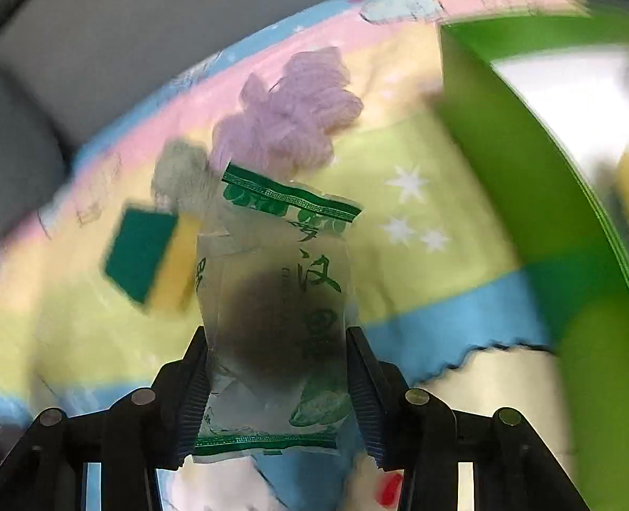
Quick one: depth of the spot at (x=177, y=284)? Around 0.185 metres
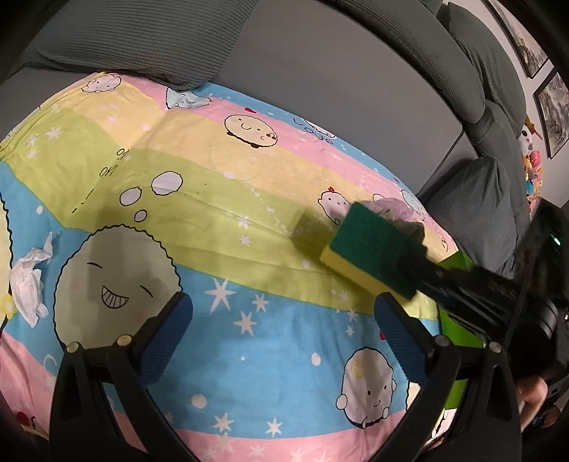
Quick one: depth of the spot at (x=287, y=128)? Around 0.398 metres
